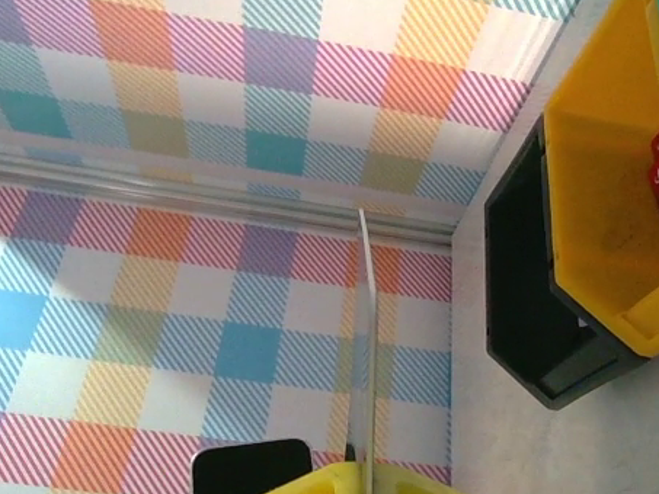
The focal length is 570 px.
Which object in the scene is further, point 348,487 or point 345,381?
point 345,381

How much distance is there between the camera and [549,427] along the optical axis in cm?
47.6

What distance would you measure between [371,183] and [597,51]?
0.56 m

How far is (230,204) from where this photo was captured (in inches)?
37.54

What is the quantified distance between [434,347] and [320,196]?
30.4 cm

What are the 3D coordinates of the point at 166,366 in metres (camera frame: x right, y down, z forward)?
(-0.234, 0.174, 0.826)

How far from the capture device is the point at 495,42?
0.64 meters

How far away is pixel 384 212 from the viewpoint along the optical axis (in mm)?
949

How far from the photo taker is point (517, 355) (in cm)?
42.8

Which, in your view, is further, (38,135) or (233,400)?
(38,135)

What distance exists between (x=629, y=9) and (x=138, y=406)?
73.6 centimetres

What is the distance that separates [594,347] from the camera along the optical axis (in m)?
0.34

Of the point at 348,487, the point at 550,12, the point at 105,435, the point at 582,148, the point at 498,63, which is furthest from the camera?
the point at 105,435

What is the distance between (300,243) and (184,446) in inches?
14.33

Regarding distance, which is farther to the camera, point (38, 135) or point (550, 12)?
point (38, 135)

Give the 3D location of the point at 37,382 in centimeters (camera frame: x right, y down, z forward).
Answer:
(-40.5, 18.9, 79.8)

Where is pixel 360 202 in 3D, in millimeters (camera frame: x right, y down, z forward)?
(51, -71, 936)

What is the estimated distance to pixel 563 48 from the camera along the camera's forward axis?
1.910ft

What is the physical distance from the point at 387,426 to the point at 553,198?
0.55m

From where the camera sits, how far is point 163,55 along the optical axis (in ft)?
2.41

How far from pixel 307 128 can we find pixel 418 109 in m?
0.16

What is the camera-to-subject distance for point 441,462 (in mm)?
794

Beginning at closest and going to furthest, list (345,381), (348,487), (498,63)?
(348,487) → (498,63) → (345,381)
